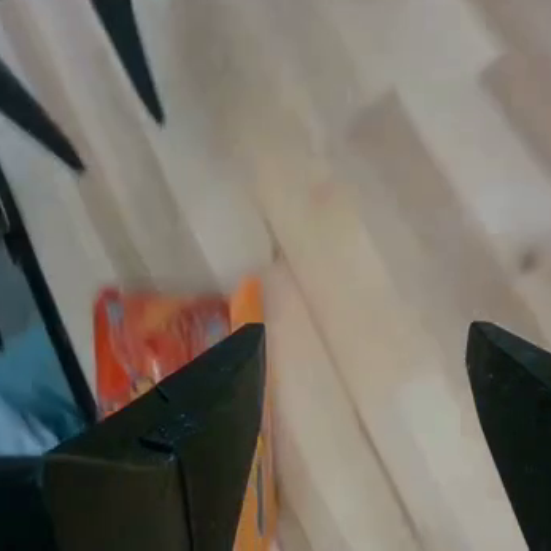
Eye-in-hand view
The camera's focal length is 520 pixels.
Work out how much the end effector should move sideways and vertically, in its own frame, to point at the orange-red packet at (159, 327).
left 95 mm, down 67 mm
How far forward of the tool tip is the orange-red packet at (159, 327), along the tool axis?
138 mm
